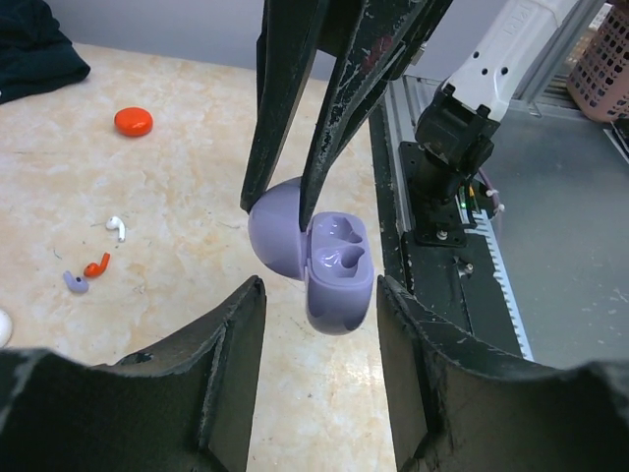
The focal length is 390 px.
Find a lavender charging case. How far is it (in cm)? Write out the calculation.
Pixel: (328, 256)
Edges: (270, 188), (367, 311)
Size in the image = √((367 - 270)² + (311 - 188)²) = 157 px
True size ≈ 4.8 cm
Depth = focal length · true size / size in the image = 390 · 4.8 / 157 = 11.9 cm
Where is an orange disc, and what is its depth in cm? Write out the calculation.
Pixel: (134, 122)
Edges: (114, 121), (152, 121)
Size in the image = 152 - 114 = 38 px
True size ≈ 4.8 cm
Depth = focal length · true size / size in the image = 390 · 4.8 / 38 = 49.3 cm
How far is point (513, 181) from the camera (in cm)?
59.8
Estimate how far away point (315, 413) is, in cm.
35.1
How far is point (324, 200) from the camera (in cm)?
51.3
